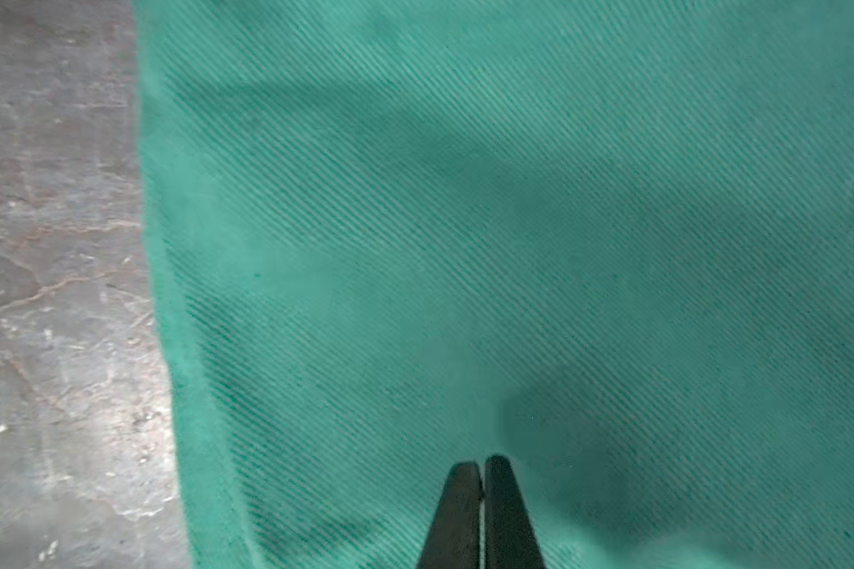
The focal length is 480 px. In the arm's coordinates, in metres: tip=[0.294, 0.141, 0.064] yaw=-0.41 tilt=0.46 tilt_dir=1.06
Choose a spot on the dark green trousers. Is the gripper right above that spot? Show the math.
Dark green trousers: at (622, 113)
Going straight down, the gripper lands at: (480, 455)
Offset right in the picture ≈ 0.031 m
Offset up in the picture ≈ 0.076 m
Picture right, in the arm's axes = (cos(yaw), sin(yaw)) = (cos(-0.41), sin(-0.41)) = (0.917, -0.399)
Picture up, in the arm's axes = (-sin(yaw), cos(yaw)) = (0.399, 0.917)
Move = offset right × picture right + offset up × picture up = 0.031 × (0.917, -0.399) + 0.076 × (0.399, 0.917) = (0.059, 0.057) m
New position = tip + move = (0.294, 0.141) + (0.059, 0.057) = (0.353, 0.198) m
Distance to move = √(0.059² + 0.057²) = 0.082 m
Lined up (within 0.02 m)? 0.082 ≥ 0.02, so no
